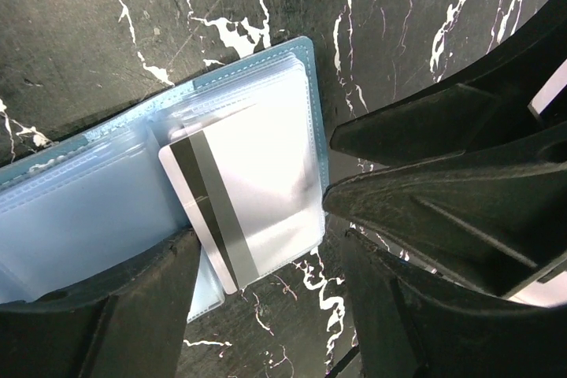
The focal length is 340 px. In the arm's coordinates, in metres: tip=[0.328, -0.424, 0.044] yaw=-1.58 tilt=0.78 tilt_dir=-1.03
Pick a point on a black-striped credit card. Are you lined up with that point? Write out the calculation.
Black-striped credit card: at (253, 181)
Going straight down, the gripper lands at: (257, 225)
Gap right in the picture ≈ -0.001 m
Gap up in the picture ≈ 0.022 m
Picture right, in the arm's axes = (cos(yaw), sin(yaw)) = (cos(-1.58), sin(-1.58)) = (-0.009, -1.000)
Picture up, in the arm's axes = (-sin(yaw), cos(yaw)) = (1.000, -0.009)
Move = gap right · picture right + gap up · picture up = -0.001 · (-0.009, -1.000) + 0.022 · (1.000, -0.009) = (0.022, 0.001) m
Target = tip + move = (0.328, -0.424) + (0.022, 0.001) = (0.350, -0.423) m
Distance to move = √(0.022² + 0.001²) = 0.022 m
Lined up (within 0.02 m)? 0.022 ≥ 0.02, so no
